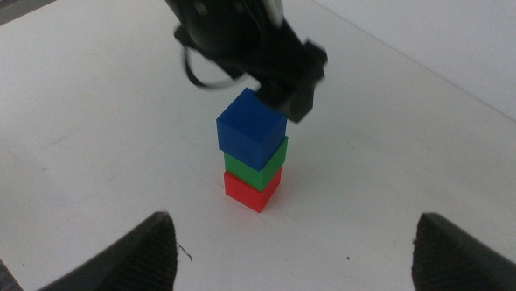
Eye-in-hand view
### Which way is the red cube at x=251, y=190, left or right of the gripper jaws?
Left, judging by the image.

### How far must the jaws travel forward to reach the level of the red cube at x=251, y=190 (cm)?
29.3 centimetres more.

